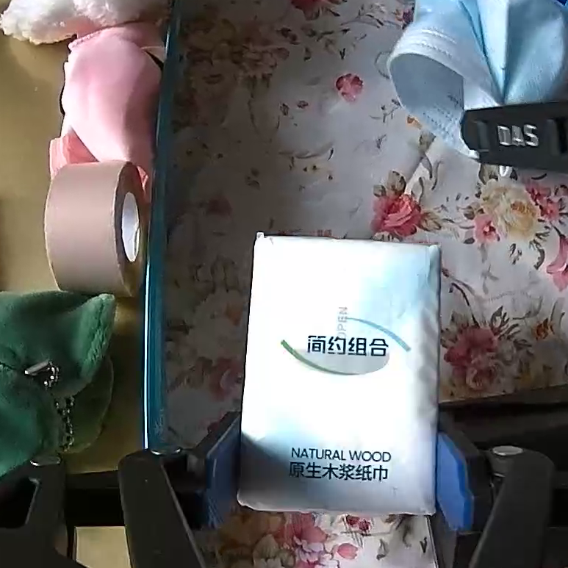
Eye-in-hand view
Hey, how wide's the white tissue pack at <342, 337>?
47 millimetres
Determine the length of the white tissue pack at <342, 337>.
68 millimetres
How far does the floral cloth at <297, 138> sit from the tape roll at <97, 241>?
111 millimetres
